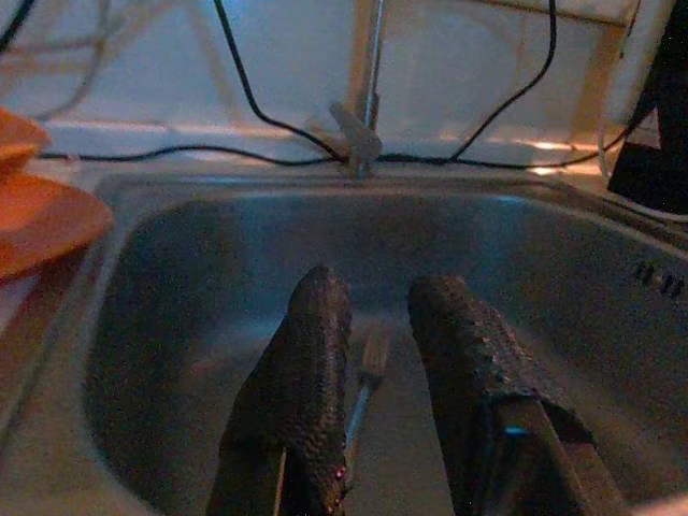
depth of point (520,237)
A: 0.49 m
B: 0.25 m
A
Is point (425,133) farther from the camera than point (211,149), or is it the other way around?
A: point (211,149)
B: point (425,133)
B
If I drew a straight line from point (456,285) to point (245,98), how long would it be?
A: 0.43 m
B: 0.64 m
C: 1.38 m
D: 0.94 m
A
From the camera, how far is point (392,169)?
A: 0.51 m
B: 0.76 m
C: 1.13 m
A
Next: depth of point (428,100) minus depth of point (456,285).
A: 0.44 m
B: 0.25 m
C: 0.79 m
A
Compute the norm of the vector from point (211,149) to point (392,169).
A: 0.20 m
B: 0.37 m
A
